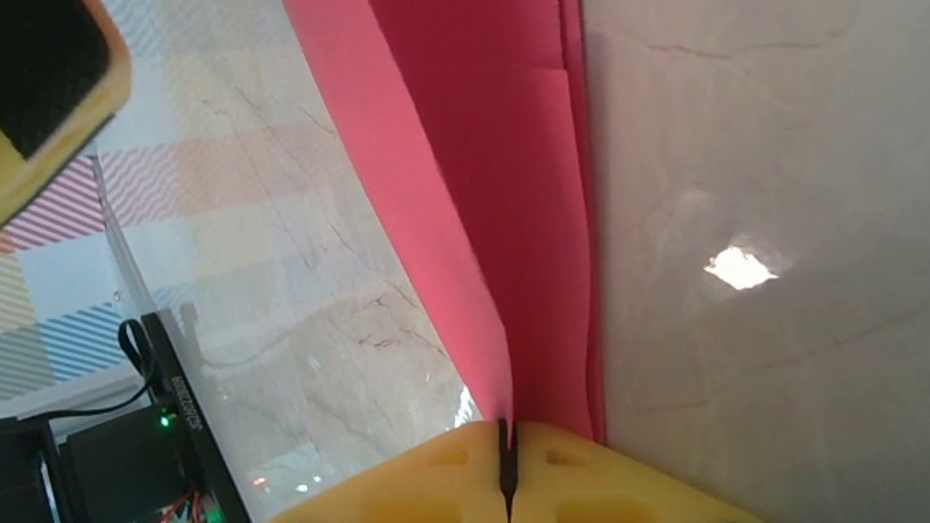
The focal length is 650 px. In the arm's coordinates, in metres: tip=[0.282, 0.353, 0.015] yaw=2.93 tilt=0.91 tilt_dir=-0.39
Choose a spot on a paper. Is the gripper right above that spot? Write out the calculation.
Paper: at (459, 32)
Spot straight below the gripper: (537, 443)
Offset right in the image: about -0.007 m
Offset up in the image: about 0.059 m
Image right, in the arm's axes = (cos(yaw), sin(yaw)) = (cos(2.93), sin(2.93)) = (-0.978, 0.210)
Image up, in the arm's axes = (-sin(yaw), cos(yaw)) = (-0.210, -0.978)
Move = offset right * image right + offset up * image up = -0.007 * (-0.978, 0.210) + 0.059 * (-0.210, -0.978) = (-0.006, -0.059) m
Target = tip + move = (0.282, 0.353) + (-0.006, -0.059) = (0.276, 0.294) m
Length of the move = sqrt((-0.006)^2 + (-0.059)^2) = 0.059 m
Lined up (within 0.02 m)? 0.059 >= 0.02, so no
